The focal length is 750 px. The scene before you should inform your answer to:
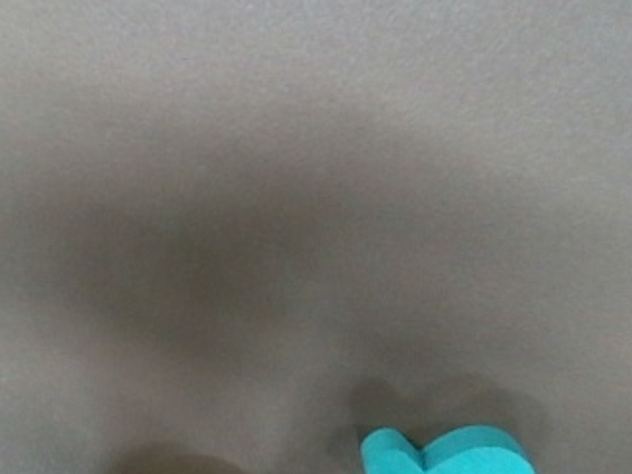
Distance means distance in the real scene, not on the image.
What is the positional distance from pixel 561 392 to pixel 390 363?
34 mm

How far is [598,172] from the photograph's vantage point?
0.449 feet

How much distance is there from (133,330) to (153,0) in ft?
0.190

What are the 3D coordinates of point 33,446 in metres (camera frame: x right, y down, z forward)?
(-0.056, 0.041, 0.140)

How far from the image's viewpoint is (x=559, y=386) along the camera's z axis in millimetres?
149

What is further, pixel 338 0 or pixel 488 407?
pixel 488 407

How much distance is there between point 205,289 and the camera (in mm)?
135

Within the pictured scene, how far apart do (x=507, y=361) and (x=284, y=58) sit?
0.231 ft

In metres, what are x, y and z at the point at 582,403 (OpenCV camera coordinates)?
(0.051, 0.032, 0.150)

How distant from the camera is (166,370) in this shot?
0.139 m

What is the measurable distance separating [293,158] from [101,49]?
0.121 ft

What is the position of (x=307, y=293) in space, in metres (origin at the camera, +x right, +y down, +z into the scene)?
(-0.002, 0.010, 0.137)

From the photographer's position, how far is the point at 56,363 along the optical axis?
0.136 metres

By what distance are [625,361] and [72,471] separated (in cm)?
11.0

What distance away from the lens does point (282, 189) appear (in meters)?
0.131

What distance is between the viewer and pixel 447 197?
0.135 meters

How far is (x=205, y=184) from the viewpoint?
0.129 meters

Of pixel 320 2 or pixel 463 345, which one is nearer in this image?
pixel 320 2

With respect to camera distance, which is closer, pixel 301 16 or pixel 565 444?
pixel 301 16

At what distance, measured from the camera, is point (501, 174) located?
135mm

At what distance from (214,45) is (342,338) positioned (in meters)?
0.057
